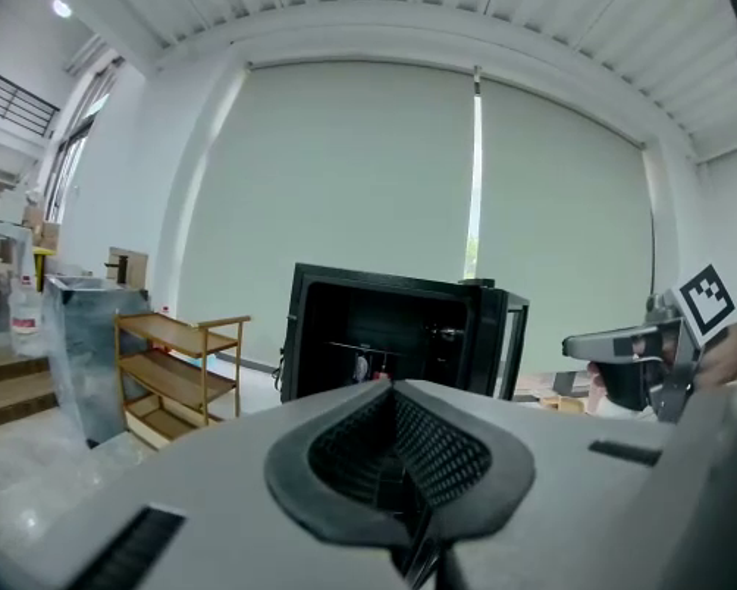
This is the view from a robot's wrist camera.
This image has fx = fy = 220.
The distance from the camera to point (336, 216) is 46.2 inches.
Of the fridge near (395, 342) and point (212, 267), the one nearer the lens is the fridge near (395, 342).
Looking through the camera, point (354, 264) is about 46.5 inches away.
The actual distance between the fridge near (395, 342) and point (336, 216) is close to 31.0 inches.
Point (558, 278) is at a depth of 41.3 inches.
The range from the camera to point (300, 118) is 46.0 inches.
